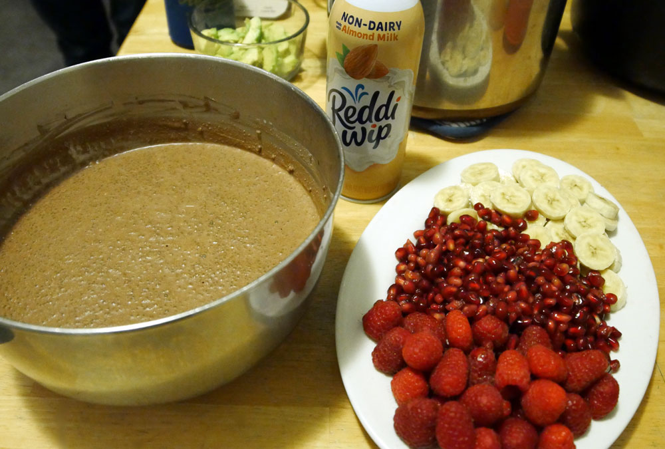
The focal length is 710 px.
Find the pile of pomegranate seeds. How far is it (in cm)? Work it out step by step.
Pixel: (504, 279)
Opposite edges: (398, 249), (620, 333)
Apparent size = sqrt((620 - 398)**2 + (333 - 249)**2) = 237 px
Actual size ~ 13.6 cm
Depth = focal length * actual size / apparent size = 710 * 13.6 / 237 = 40.7 cm
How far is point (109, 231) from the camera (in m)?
0.424
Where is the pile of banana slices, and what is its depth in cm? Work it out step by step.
Pixel: (552, 209)
Opposite edges: (461, 173), (620, 254)
Apparent size = sqrt((620 - 461)**2 + (254 - 173)**2) = 178 px
Actual size ~ 11.6 cm
Depth = focal length * actual size / apparent size = 710 * 11.6 / 178 = 46.3 cm
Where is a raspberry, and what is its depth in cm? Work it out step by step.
Pixel: (390, 351)
Opposite edges: (382, 372), (399, 327)
Apparent size = sqrt((399 - 382)**2 + (372 - 327)**2) = 48 px
Actual size ~ 2.5 cm
Depth = focal length * actual size / apparent size = 710 * 2.5 / 48 = 37.0 cm
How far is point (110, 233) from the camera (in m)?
0.423
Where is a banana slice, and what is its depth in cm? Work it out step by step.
Pixel: (614, 289)
Opposite edges: (607, 269), (622, 308)
Apparent size = sqrt((622 - 607)**2 + (308 - 269)**2) = 42 px
Actual size ~ 2.4 cm
Depth = focal length * actual size / apparent size = 710 * 2.4 / 42 = 40.6 cm
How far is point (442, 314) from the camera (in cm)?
39.6
